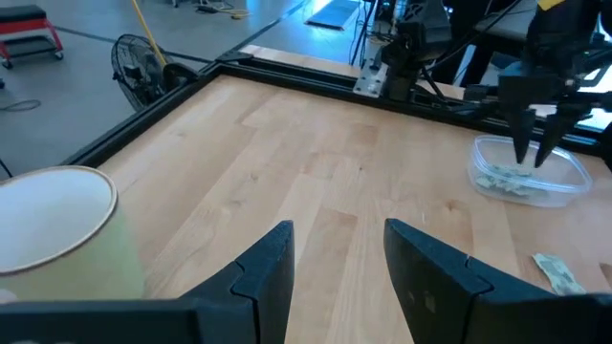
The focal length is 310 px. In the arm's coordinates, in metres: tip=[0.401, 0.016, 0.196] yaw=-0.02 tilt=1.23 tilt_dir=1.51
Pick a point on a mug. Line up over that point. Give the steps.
Mug: at (69, 254)
Where the gripper would land: below the image
Error right in the image ≈ -0.154 m
Error up in the image ≈ 0.046 m
Image right, in the arm's axes = (cos(yaw), sin(yaw)) = (cos(-0.02), sin(-0.02)) = (1.000, -0.020)
Image up, in the arm's axes = (-sin(yaw), cos(yaw)) = (0.020, 1.000)
Move = error right · image right + error up · image up = -0.154 · (1.000, -0.020) + 0.046 · (0.020, 1.000) = (-0.153, 0.049) m
Target = tip + move = (0.401, 0.016) + (-0.153, 0.049) = (0.248, 0.065) m
Distance to move = √((-0.153)² + 0.049²) = 0.161 m
Lined up before the move (within 0.02 m)? 0.161 ≥ 0.02, so no
